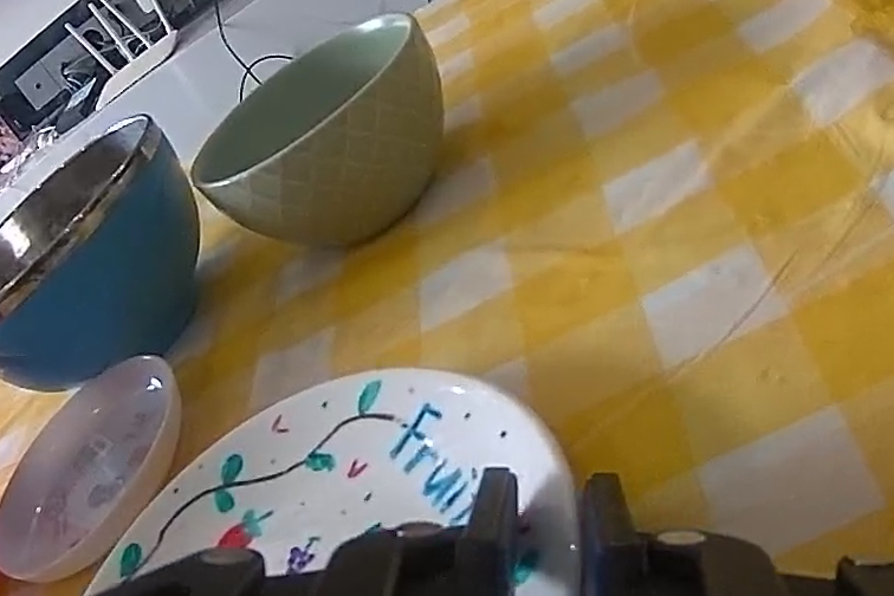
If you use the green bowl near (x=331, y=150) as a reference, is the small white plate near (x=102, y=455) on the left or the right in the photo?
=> left
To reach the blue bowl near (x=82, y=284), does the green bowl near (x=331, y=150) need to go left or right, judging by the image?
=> left
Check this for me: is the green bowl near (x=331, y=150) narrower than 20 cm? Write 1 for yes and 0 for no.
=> 1
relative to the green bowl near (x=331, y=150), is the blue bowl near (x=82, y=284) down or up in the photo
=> down
